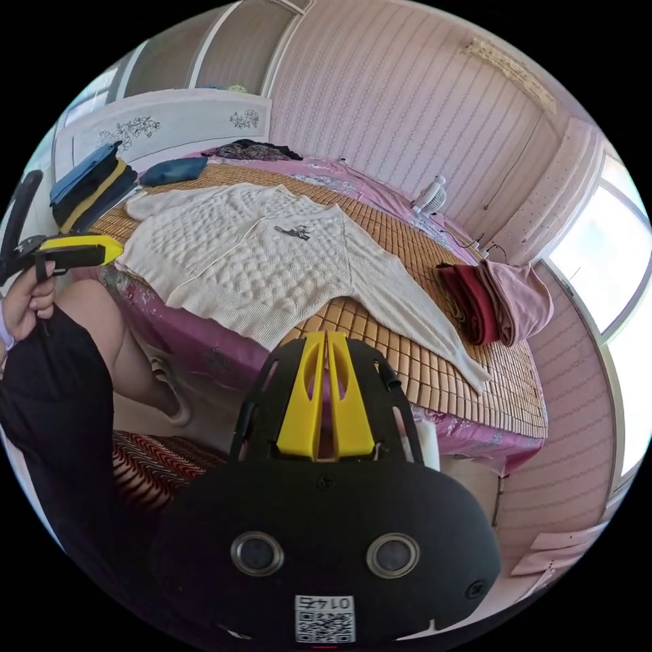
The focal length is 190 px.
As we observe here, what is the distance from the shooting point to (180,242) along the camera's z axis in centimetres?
32.4

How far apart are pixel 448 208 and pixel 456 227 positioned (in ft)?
1.154

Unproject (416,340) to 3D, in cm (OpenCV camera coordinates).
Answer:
(18.4, 1.9, 36.5)

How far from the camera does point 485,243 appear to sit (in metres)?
1.618

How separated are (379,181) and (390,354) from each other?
183.6 centimetres

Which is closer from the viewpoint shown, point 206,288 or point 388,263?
point 206,288

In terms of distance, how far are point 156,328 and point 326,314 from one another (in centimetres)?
36.6

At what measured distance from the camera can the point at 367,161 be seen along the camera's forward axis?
1.438 meters

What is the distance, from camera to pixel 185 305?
0.261 m

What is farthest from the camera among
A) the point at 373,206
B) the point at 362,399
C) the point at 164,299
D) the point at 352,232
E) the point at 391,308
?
the point at 373,206

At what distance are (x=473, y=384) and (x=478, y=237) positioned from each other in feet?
7.292

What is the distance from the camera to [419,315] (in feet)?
1.354

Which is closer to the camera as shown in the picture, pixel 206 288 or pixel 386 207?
pixel 206 288

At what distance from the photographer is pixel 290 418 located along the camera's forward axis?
2.64 inches

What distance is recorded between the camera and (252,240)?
1.274 ft

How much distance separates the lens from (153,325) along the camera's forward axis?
30.8 cm

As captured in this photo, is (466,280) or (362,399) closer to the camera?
(362,399)

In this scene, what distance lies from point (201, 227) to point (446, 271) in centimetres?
69.7

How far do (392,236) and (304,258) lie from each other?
439mm

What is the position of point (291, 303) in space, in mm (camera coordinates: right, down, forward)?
(-58, -47, 313)

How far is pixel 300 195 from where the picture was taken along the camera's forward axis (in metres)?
0.618

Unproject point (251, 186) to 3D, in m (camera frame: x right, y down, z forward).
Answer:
(-0.278, -0.538, 0.559)

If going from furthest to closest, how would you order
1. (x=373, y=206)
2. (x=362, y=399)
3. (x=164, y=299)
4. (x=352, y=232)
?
1. (x=373, y=206)
2. (x=352, y=232)
3. (x=164, y=299)
4. (x=362, y=399)
